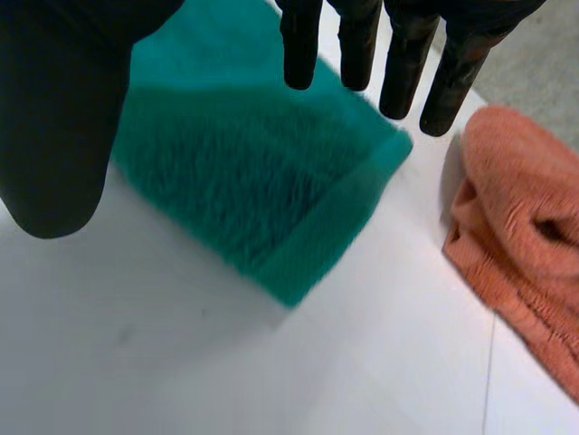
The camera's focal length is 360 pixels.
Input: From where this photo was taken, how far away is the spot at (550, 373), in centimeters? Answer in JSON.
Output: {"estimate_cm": 20.4}
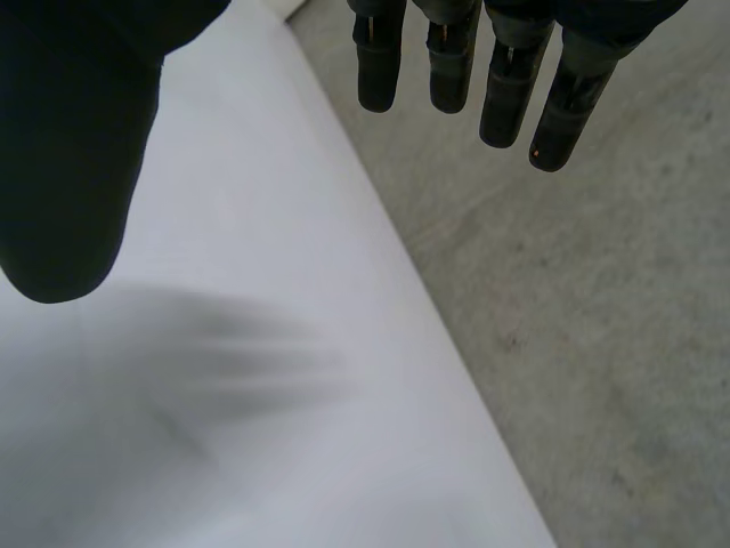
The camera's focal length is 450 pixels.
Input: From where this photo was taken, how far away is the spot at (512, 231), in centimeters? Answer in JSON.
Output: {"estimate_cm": 65.2}
